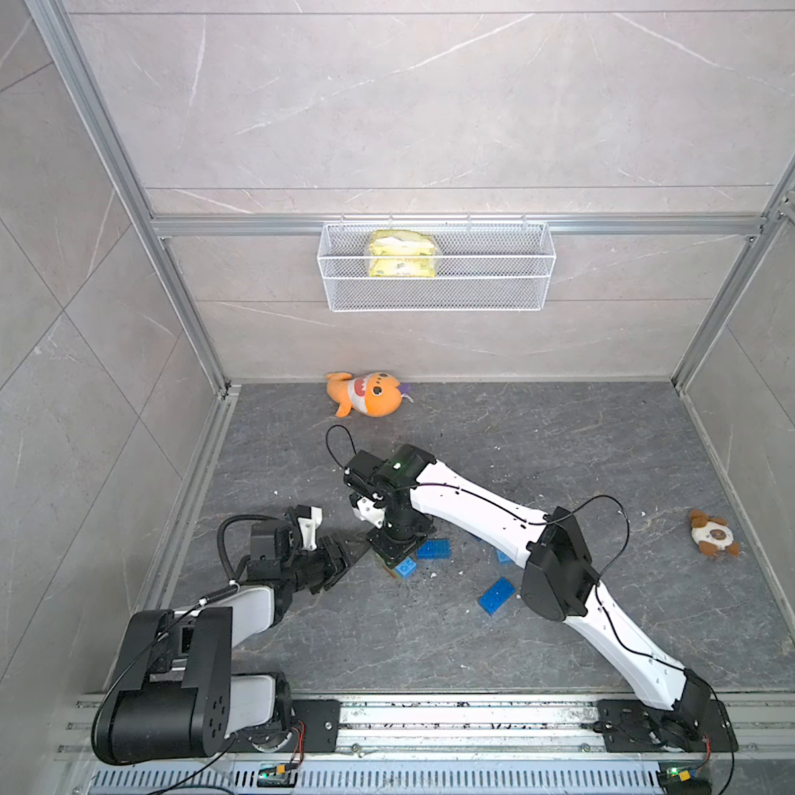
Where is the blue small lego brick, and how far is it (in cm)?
(434, 548), 92.8 cm
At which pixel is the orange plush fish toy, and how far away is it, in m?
(377, 395), 1.084 m
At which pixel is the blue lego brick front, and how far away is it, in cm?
(497, 594), 86.8 cm
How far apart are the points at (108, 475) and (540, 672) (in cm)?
81.9
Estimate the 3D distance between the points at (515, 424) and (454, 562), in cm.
38.3
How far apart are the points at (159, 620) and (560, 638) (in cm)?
64.6
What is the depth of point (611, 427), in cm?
114.8
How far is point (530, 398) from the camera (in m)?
1.20
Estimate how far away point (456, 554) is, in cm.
93.7
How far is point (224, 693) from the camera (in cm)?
46.2
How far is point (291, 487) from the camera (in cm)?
103.6
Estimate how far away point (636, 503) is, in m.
1.01
